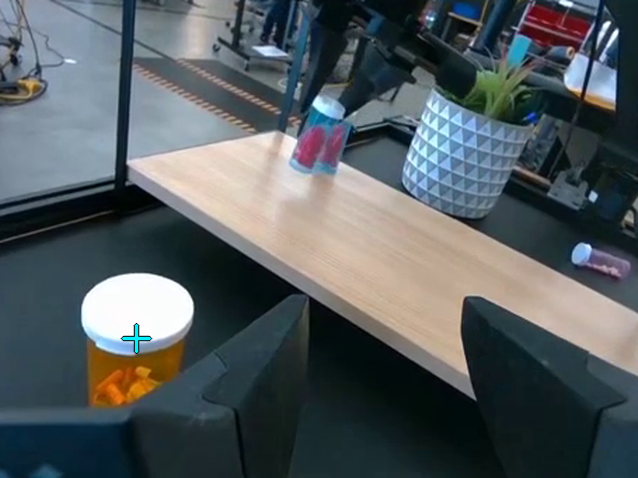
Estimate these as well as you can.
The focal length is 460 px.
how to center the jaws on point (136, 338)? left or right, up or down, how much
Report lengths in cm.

left: 9.3, down: 4.4

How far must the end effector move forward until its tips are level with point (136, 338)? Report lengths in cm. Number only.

5.8

